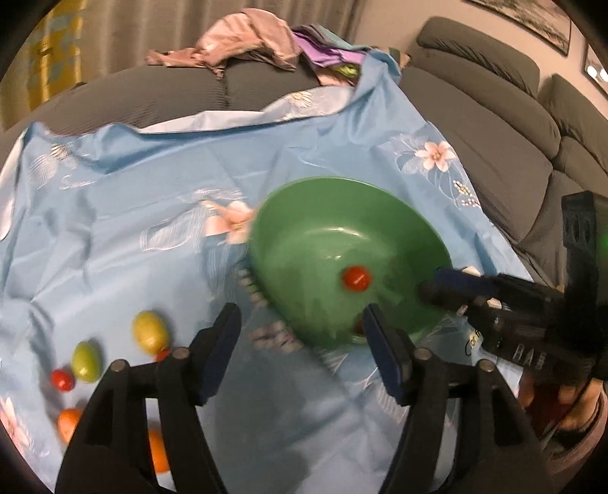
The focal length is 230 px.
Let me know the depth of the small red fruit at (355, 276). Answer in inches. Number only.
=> 10.1
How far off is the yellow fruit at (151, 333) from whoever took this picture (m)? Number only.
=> 0.162
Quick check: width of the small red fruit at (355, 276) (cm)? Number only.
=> 3.4
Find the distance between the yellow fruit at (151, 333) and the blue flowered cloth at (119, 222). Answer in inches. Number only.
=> 7.7
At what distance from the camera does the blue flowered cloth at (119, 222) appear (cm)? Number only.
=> 25.3
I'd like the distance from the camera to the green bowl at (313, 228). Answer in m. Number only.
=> 0.298
